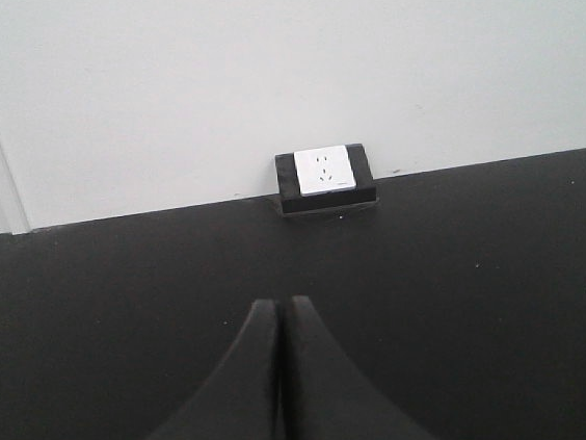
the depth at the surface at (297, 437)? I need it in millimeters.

Approx. 86 millimeters.

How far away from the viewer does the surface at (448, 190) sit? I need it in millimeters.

Approx. 777 millimeters.

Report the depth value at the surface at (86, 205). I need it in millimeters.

Approx. 827 millimeters.

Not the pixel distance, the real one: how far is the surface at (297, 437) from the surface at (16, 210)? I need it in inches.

Approx. 33.5 inches.

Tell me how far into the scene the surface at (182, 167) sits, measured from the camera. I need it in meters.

Approx. 0.818 meters.

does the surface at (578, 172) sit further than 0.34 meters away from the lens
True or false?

True.

